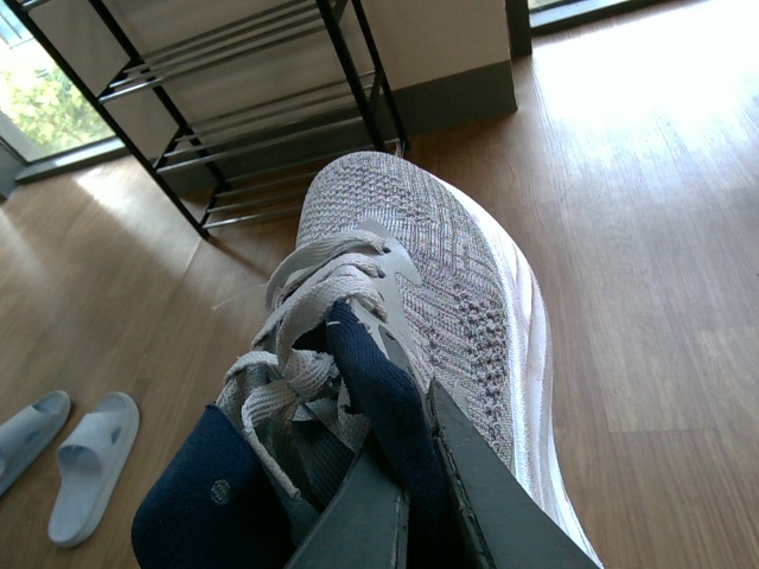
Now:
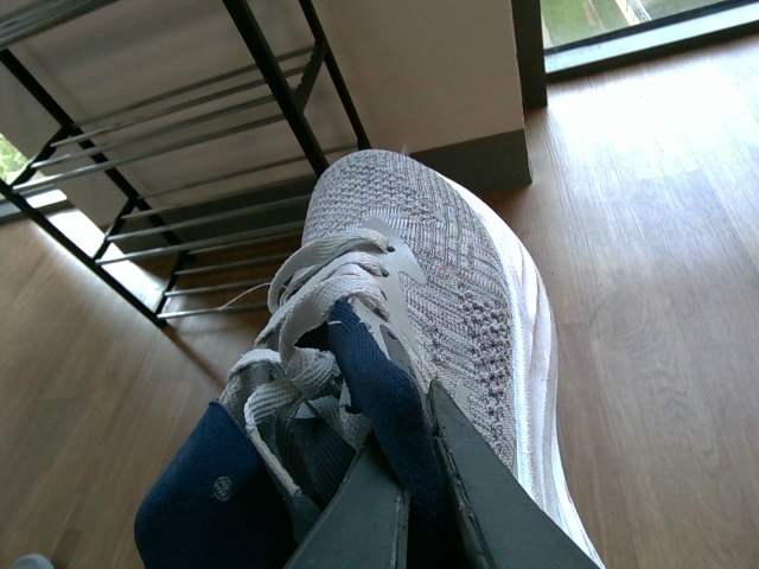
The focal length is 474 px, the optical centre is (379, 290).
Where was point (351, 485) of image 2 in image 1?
on the gripper
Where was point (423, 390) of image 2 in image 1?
on the gripper
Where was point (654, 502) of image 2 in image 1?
[652, 502]
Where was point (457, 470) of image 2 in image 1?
on the gripper
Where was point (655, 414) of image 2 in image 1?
[653, 414]
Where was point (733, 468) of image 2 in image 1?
[732, 469]
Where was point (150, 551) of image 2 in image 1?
on the gripper
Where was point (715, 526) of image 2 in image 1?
[714, 527]
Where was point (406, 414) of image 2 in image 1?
on the gripper
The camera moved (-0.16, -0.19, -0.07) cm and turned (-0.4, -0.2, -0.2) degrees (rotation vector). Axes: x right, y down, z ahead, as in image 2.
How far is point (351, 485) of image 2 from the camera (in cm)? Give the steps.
Same point in image 1: it moves with the camera, so can't triangulate
Depth ≈ 6.7 cm
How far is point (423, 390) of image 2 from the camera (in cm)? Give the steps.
Same point in image 1: it moves with the camera, so can't triangulate
Depth ≈ 9.0 cm
